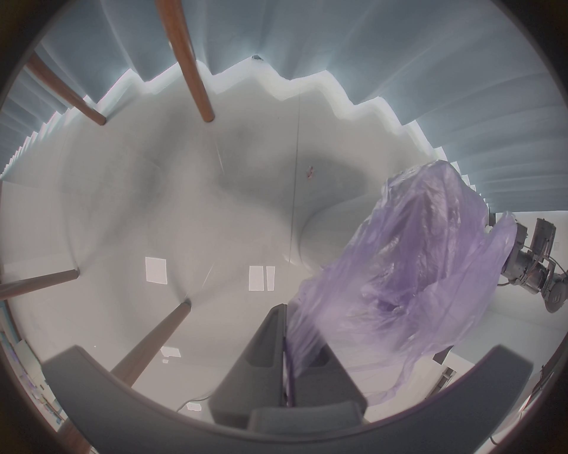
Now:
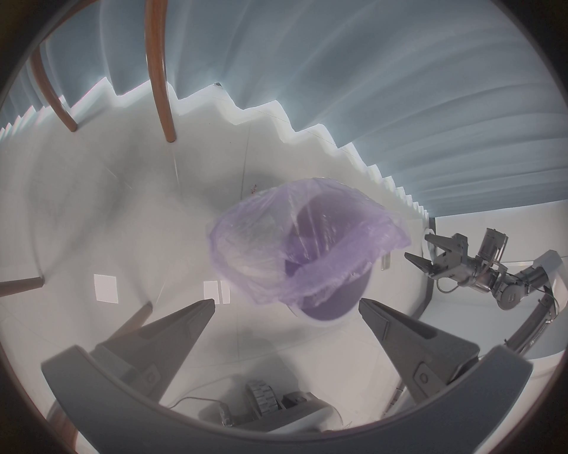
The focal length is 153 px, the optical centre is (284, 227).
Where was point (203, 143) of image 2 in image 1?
[247, 121]
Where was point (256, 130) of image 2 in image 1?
[307, 104]
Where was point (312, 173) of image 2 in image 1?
[375, 154]
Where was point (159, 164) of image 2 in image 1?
[197, 147]
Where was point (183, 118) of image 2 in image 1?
[221, 96]
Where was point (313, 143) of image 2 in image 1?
[373, 120]
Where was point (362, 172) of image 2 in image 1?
[428, 155]
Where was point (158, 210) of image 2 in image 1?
[198, 198]
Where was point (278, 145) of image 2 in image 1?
[335, 121]
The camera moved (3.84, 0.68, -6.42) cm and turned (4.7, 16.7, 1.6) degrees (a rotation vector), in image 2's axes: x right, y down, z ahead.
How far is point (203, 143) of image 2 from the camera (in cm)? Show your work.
Match in image 1: (247, 121)
Lens distortion: too large to triangulate
Depth by eye ≈ 35.3 cm
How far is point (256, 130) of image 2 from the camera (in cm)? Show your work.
Match in image 1: (307, 104)
Lens distortion: too large to triangulate
Depth by eye ≈ 43.5 cm
